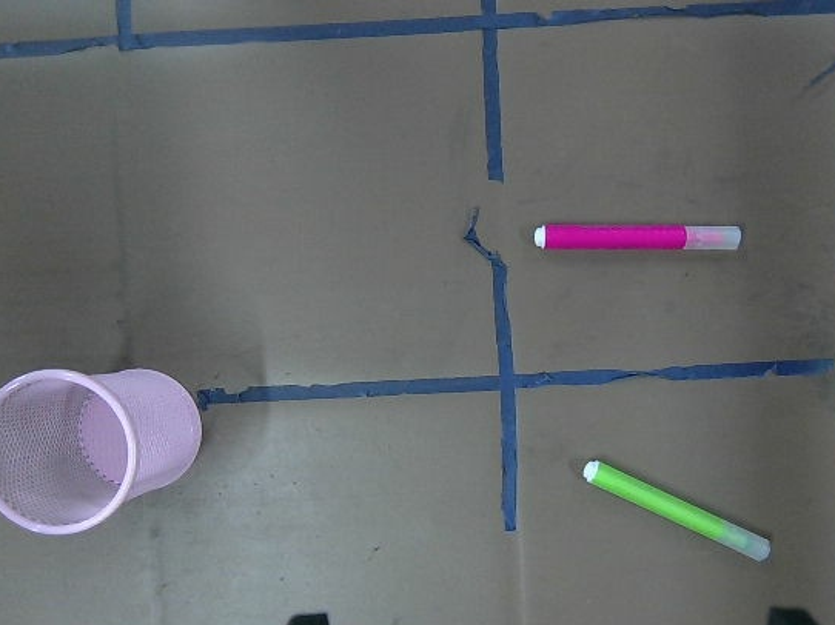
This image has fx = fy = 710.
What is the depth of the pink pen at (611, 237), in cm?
46.4
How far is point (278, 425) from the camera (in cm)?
48.0
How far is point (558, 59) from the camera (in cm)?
47.2
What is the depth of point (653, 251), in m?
0.477
